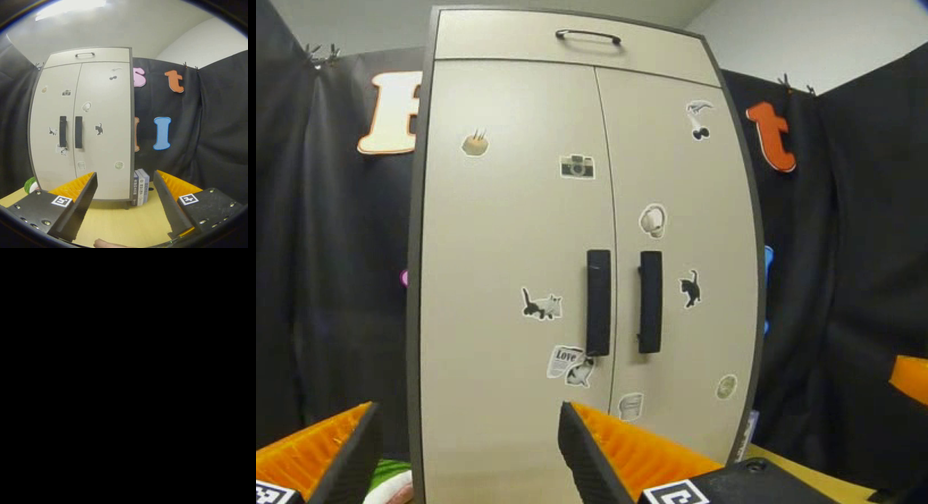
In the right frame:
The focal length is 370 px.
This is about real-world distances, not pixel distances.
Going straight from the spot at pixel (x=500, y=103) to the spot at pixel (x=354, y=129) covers 59 centimetres.
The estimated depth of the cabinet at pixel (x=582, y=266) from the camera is 45 centimetres.
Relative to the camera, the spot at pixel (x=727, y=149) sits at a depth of 55 centimetres.
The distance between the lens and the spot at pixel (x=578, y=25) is 52 centimetres.
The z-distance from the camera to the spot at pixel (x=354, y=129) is 75 centimetres.
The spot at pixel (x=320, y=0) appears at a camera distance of 102 centimetres.
